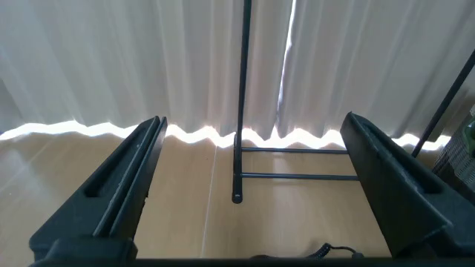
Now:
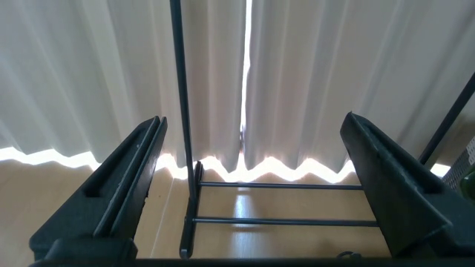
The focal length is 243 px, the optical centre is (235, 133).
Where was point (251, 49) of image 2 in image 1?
[292, 30]
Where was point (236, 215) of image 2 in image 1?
[274, 171]
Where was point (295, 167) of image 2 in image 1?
[320, 136]
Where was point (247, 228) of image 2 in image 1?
[284, 181]
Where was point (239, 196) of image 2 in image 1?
[275, 158]
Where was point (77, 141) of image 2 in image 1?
[134, 113]
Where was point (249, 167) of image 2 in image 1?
[281, 136]
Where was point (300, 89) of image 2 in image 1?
[329, 65]
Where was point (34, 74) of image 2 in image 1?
[109, 53]
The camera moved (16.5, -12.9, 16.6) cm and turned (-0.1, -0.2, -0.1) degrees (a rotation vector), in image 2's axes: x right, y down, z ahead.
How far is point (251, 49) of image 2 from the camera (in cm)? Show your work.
Same point in image 1: (292, 30)
Lens distortion: small
Corrected for the turn = (292, 30) rotated by (0.1, 0.2, 0.1) degrees = (293, 30)
Shift in x = 293 - 251 = 42 px
Pixels from centre = 293 - 235 = 58 px
Depth = (focal length × move right - pixels from centre × move ahead) / shift = (243 × 16.5 - 58 × 16.6) / 42 = (4009.5 - 962.8) / 42 = 3046.7 / 42 = 72.5 cm
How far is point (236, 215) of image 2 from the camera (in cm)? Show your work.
Same point in image 1: (274, 171)
Lens distortion: small
Corrected for the turn = (274, 171) rotated by (0.1, 0.2, 0.1) degrees = (275, 171)
Shift in y = 171 - 215 = -44 px
Pixels from centre = 171 - 133 = 38 px
Depth = (focal length × move down - pixels from centre × move ahead) / shift = (243 × (-12.9) - 38 × 16.6) / (-44) = (-3134.7 - 630.8) / (-44) = -3765.5 / (-44) = 85.6 cm
